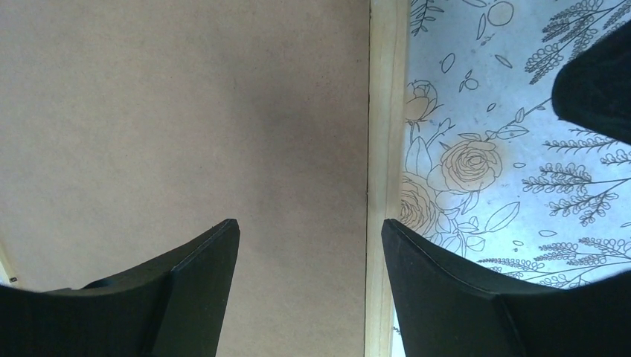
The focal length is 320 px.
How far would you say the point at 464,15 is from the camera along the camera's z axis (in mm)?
132

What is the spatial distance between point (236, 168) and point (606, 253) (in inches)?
7.33

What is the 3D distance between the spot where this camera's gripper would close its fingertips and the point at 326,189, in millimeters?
25

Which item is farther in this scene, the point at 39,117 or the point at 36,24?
the point at 39,117

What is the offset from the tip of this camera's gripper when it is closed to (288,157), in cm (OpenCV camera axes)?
(-1.3, -3.2, 1.9)

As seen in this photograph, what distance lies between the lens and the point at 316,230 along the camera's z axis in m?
0.179

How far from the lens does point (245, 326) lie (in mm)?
227

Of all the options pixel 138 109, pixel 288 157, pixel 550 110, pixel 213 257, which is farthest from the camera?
pixel 138 109

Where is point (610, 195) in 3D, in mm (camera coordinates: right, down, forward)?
(127, 6, 136)

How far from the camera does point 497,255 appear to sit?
0.162m

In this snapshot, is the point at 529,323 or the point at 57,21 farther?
the point at 57,21

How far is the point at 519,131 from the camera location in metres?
0.140

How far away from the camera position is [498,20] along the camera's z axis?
12.9cm

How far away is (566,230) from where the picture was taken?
14.7cm

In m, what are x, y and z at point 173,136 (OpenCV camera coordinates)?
(-0.087, -0.027, 0.192)

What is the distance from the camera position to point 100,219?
24.8 centimetres

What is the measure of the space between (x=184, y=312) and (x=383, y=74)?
12.1cm

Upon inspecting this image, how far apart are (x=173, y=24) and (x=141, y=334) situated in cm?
15.8

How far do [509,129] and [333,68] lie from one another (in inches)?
3.26

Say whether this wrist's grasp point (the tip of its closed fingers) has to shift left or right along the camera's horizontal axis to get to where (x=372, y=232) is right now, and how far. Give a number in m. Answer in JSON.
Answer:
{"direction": "right", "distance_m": 0.032}

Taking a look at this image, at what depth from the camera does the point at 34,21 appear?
20.4 cm

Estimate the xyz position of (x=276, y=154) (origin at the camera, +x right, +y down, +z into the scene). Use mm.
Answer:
(-22, -15, 170)

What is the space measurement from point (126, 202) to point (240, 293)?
10.6cm

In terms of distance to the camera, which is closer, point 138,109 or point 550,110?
point 550,110

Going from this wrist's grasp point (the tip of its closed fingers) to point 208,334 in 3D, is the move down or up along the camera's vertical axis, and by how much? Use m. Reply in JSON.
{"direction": "down", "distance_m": 0.032}

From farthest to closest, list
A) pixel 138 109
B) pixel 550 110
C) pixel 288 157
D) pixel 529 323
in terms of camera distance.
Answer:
1. pixel 138 109
2. pixel 288 157
3. pixel 550 110
4. pixel 529 323

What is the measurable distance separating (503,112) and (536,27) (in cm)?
3.4
